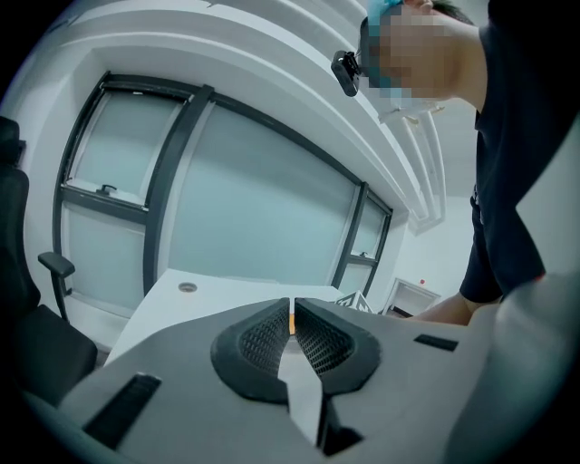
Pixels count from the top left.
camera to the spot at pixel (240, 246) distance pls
About 99.9 cm.
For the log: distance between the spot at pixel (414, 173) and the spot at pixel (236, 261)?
About 221.2 cm.
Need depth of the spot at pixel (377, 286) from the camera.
About 201.4 cm.
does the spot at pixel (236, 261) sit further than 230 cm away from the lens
No.
